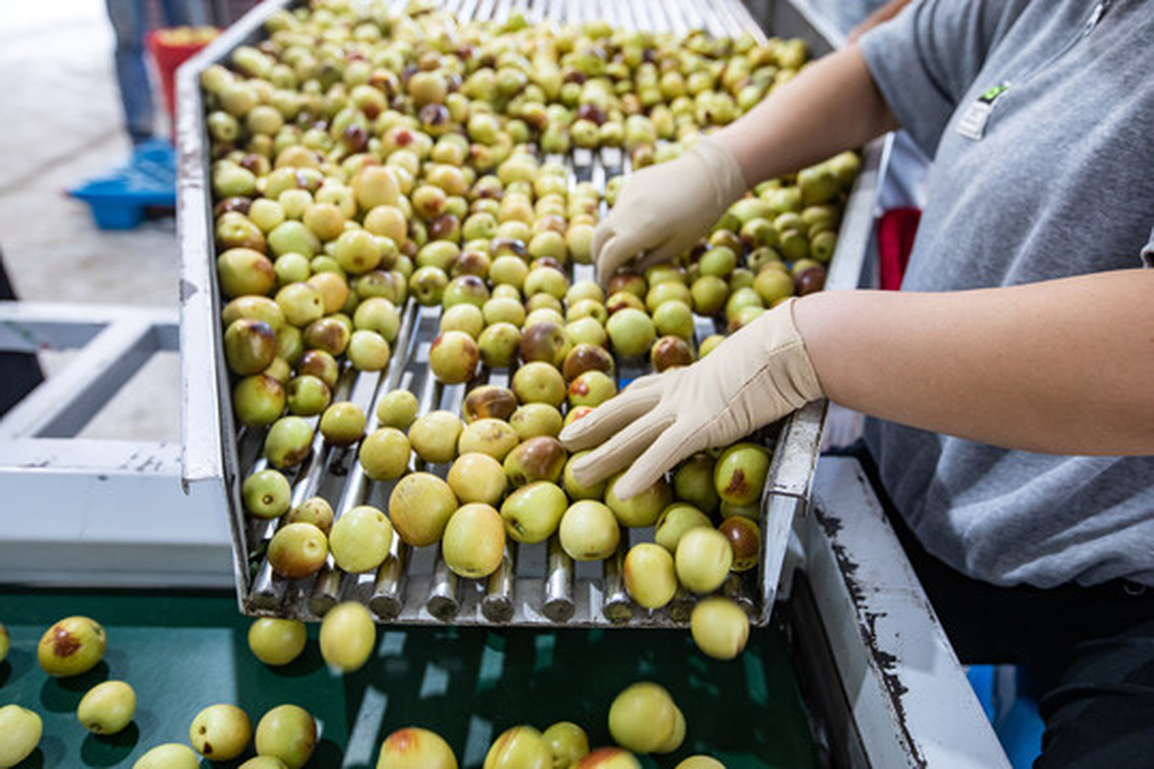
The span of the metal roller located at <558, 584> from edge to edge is 1.8 cm.
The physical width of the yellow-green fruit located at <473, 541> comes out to 4.3 cm.
